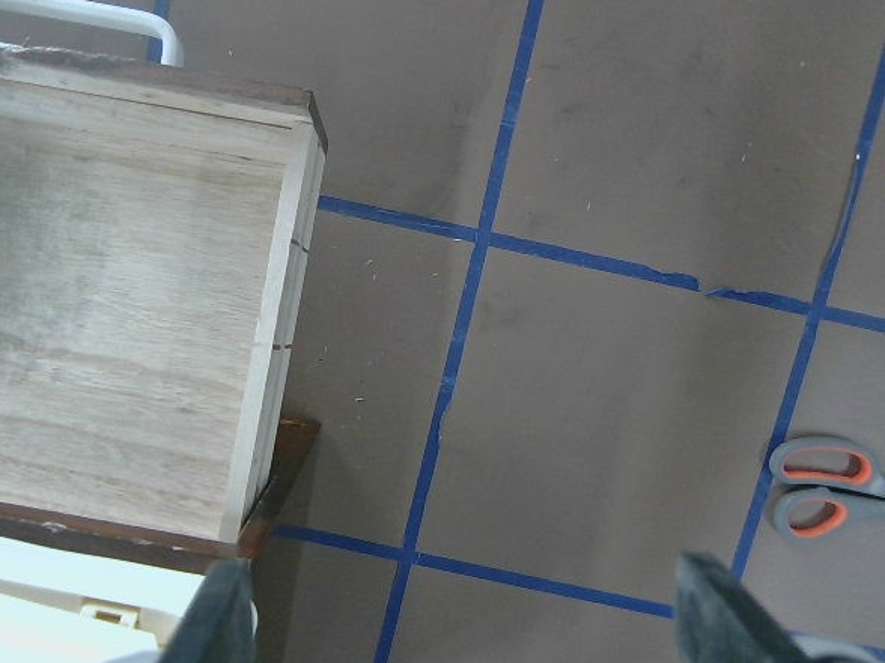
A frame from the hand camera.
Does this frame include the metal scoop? no
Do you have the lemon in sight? no
